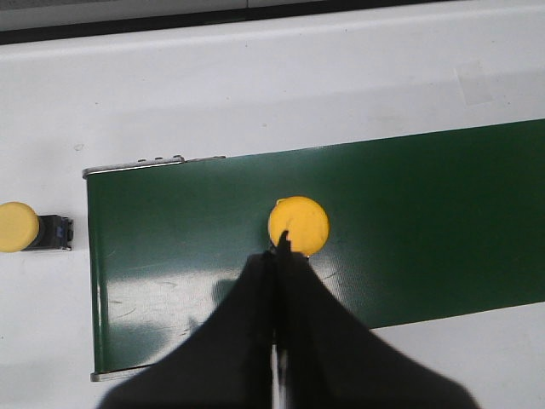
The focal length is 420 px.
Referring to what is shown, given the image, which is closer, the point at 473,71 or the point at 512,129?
the point at 512,129

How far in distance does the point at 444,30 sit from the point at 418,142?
182 millimetres

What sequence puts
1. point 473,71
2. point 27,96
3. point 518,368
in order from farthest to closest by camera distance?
point 473,71
point 27,96
point 518,368

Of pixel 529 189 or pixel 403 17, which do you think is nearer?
pixel 529 189

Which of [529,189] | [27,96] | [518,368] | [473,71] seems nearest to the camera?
[529,189]

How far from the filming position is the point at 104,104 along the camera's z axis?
41.4 centimetres

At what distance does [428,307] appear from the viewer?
0.323 meters

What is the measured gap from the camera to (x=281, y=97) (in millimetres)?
429

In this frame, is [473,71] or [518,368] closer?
[518,368]

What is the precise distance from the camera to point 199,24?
1.456 feet

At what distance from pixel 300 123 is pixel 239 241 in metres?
0.153

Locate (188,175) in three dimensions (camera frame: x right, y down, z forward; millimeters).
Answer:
(-68, -8, 335)

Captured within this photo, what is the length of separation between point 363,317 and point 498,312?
163 millimetres

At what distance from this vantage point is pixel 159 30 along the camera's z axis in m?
0.437

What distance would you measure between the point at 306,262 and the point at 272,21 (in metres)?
0.392

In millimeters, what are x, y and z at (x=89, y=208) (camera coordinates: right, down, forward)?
(-143, 18, 326)

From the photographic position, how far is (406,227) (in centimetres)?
33.6

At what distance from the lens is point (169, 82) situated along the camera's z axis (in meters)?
0.424

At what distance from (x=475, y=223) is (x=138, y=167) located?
10.81 inches

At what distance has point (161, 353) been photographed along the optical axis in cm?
30.5

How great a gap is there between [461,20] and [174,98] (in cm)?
32.2

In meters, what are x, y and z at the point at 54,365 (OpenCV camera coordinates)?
(-0.186, 0.153, 0.359)

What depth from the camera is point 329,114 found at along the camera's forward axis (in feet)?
1.404
